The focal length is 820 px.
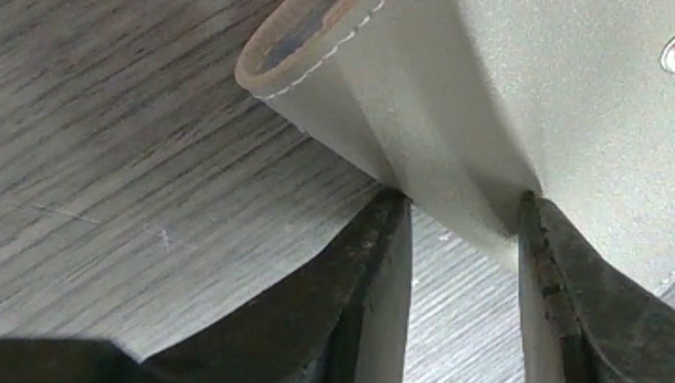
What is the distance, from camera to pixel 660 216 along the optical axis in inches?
5.97

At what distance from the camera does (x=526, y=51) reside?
0.388 ft

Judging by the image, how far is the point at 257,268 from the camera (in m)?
0.149

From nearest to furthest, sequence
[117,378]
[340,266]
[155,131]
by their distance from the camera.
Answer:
[117,378], [340,266], [155,131]

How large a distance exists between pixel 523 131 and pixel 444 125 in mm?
14

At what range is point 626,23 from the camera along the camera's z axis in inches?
4.64

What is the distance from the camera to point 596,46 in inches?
4.72

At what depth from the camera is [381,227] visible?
12.0 centimetres

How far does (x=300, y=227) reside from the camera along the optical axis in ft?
0.482

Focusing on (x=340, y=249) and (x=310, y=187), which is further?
(x=310, y=187)

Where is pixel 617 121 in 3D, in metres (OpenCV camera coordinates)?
(0.047, -0.012, 0.132)

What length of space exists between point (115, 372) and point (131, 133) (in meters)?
0.092

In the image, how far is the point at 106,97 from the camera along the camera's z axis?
121mm

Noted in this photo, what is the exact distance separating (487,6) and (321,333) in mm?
53

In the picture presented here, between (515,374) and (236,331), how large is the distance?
127 mm

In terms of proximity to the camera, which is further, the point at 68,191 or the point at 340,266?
the point at 68,191

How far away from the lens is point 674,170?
14.3 centimetres

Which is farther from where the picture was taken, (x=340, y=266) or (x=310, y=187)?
(x=310, y=187)

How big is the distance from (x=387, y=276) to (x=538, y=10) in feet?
0.142

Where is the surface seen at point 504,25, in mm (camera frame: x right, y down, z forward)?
(24, -24, 114)

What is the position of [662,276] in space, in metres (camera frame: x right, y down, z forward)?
(0.068, 0.018, 0.165)

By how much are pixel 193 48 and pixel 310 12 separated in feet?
0.059

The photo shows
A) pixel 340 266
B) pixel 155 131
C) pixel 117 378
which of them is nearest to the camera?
pixel 117 378
